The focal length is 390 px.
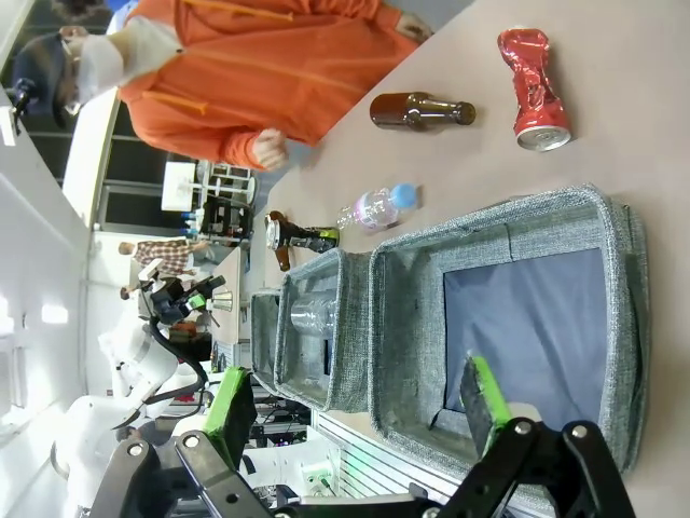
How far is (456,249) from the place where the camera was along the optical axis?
0.419 m

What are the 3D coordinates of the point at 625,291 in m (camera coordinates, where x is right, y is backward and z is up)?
(0.181, -0.207, -0.016)

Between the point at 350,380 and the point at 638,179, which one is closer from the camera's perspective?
the point at 638,179

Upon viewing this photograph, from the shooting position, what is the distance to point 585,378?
27.5 cm

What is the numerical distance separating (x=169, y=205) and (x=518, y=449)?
5102 mm

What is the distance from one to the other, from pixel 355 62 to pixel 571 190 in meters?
0.664

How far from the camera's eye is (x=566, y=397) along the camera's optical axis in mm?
289

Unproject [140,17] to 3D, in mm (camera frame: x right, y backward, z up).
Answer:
(-417, -602, 506)

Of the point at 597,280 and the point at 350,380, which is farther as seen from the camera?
the point at 350,380

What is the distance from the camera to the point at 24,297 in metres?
2.611

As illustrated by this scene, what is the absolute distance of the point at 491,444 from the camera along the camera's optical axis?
9.9 centimetres

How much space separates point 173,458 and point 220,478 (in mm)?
21

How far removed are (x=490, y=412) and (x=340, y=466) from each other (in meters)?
0.977

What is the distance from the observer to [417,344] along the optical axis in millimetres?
463

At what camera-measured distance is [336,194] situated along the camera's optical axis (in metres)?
0.761

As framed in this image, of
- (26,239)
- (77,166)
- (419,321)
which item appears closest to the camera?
(419,321)

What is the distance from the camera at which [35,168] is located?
279.9 centimetres
